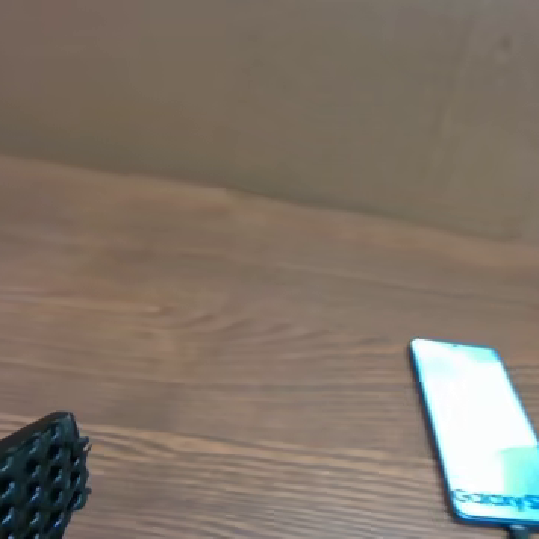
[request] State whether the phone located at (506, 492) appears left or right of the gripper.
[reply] I'm going with right.
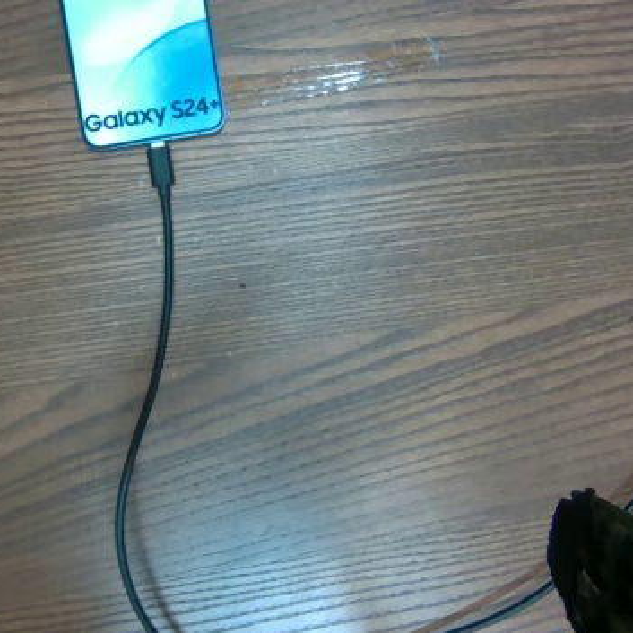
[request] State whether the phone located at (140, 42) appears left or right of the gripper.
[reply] I'm going with left.
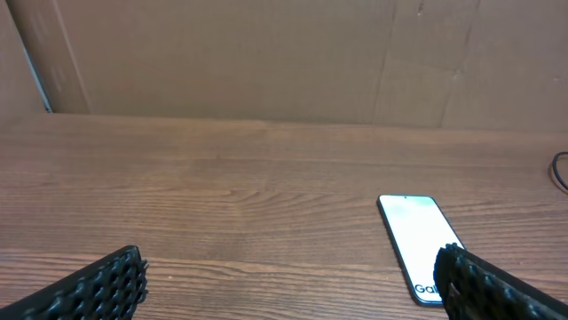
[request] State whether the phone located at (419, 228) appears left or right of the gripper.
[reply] I'm going with right.
